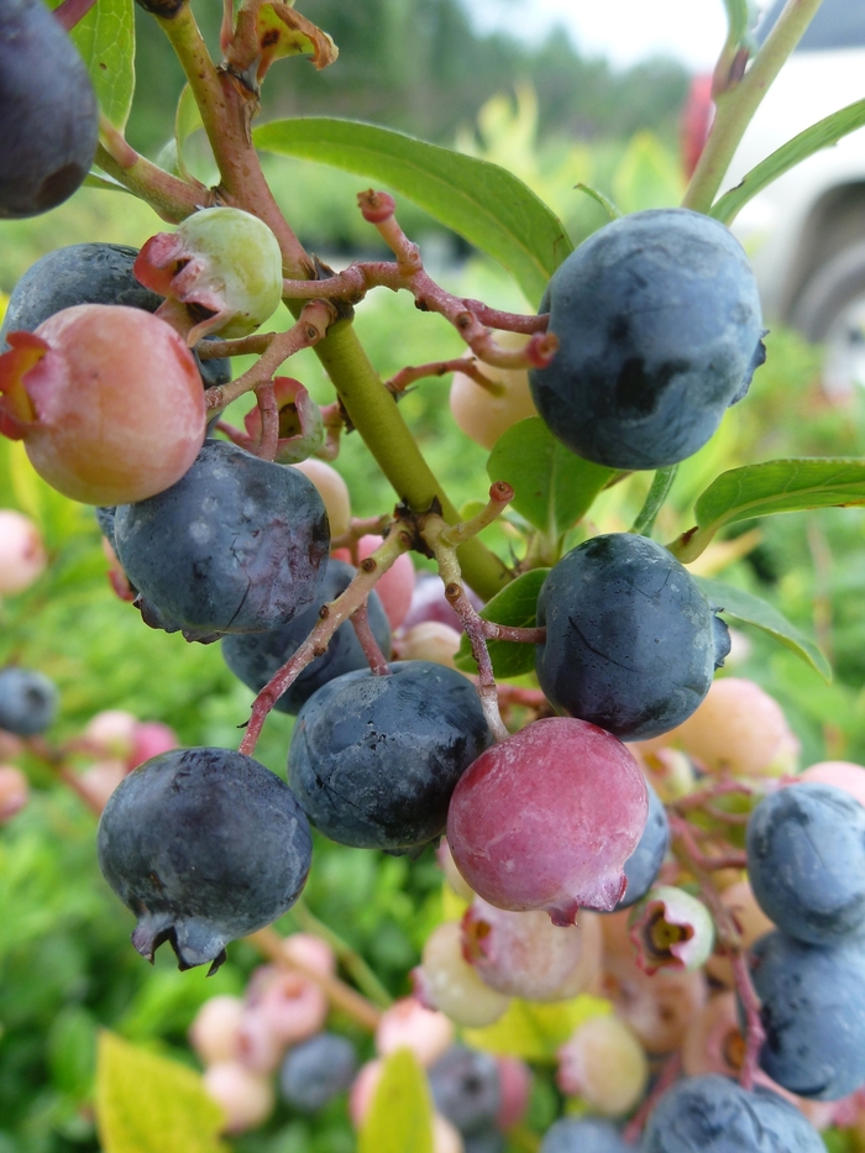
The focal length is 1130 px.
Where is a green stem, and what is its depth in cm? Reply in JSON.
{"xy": [342, 337], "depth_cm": 7.6}
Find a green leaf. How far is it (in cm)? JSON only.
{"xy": [438, 189], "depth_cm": 8.9}
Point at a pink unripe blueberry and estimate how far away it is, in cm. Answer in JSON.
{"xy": [549, 818], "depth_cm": 6.9}
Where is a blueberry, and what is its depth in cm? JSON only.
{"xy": [648, 340], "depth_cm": 6.3}
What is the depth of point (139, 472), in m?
0.063
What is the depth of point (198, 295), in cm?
6.5
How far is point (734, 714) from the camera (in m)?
0.113
